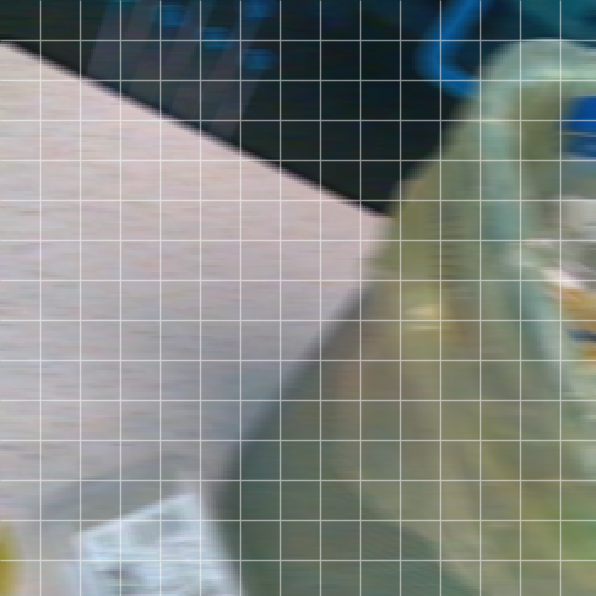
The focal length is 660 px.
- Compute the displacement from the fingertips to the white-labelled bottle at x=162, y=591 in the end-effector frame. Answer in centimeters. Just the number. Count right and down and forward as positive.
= [-7.8, +18.6, +14.2]
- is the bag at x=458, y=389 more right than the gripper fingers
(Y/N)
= Y
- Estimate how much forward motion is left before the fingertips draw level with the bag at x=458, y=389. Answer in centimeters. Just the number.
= 8.4
